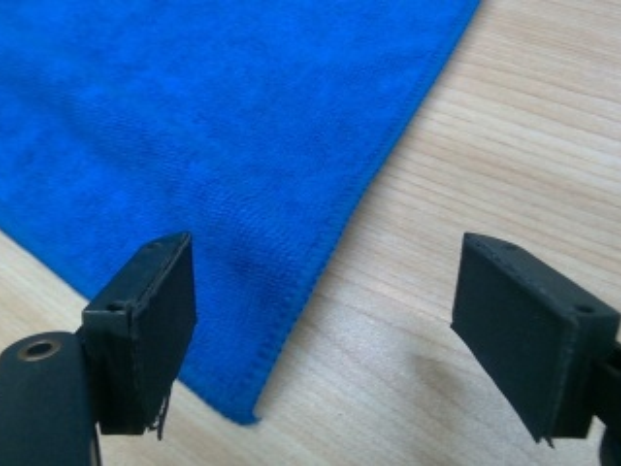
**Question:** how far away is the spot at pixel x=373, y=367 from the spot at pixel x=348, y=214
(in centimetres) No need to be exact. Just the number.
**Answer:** 5

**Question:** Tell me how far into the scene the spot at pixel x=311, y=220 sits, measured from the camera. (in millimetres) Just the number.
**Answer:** 147

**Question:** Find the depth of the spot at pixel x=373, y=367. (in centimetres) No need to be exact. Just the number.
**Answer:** 13

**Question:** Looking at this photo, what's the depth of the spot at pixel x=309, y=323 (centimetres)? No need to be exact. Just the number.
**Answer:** 13

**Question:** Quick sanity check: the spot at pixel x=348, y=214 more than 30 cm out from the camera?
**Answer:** Nope.

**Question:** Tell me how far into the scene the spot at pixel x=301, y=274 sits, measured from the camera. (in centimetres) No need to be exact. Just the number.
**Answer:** 14

